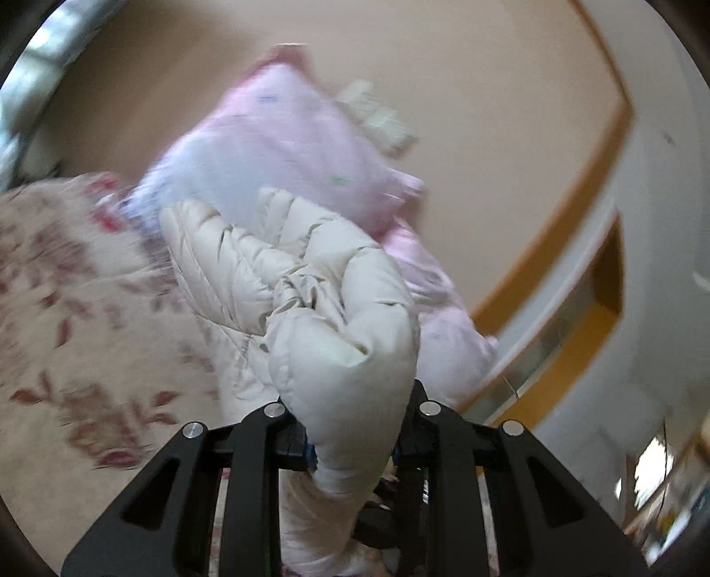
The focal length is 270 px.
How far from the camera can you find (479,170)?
60.7cm

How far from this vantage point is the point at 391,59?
45.4cm

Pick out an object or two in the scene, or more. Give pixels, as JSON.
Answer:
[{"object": "floral bedspread", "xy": [66, 310]}]

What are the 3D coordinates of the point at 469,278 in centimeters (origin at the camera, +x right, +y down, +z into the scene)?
(33.0, -2.6, 72.9)

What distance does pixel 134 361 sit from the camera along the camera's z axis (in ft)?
0.66

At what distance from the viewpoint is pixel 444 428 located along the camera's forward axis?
0.221ft

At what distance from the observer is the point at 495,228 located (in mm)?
684

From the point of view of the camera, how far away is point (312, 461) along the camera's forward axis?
0.07 metres

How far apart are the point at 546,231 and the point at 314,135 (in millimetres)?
781

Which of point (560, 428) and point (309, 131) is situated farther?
point (560, 428)

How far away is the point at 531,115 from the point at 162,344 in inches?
39.07

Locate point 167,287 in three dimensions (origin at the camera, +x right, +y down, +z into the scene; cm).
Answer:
(-26.6, 0.0, 32.3)

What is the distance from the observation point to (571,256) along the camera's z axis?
808 mm

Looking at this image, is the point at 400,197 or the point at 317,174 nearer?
the point at 317,174

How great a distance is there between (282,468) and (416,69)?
713 millimetres

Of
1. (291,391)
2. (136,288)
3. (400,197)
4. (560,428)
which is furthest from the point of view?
(560,428)

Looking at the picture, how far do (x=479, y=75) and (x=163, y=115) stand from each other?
0.77 meters

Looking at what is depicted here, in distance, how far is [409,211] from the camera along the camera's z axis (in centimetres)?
61.3
